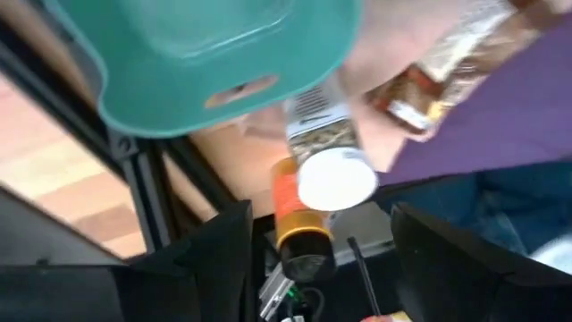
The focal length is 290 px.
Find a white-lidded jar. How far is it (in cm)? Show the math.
Location: (338, 183)
Edge pixels: (295, 159), (357, 135)
Size in the image = √((357 - 295)² + (159 - 135)²) = 66 px
True size ≈ 3.8 cm
Distance = focal length × true size / size in the image = 290 × 3.8 / 66 = 16.7 cm
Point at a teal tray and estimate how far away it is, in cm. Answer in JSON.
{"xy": [177, 50], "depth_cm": 20.4}
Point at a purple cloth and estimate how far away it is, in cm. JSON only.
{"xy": [505, 130], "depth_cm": 28.8}
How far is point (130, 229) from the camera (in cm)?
35.2
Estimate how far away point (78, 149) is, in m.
0.263
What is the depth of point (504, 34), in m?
0.204
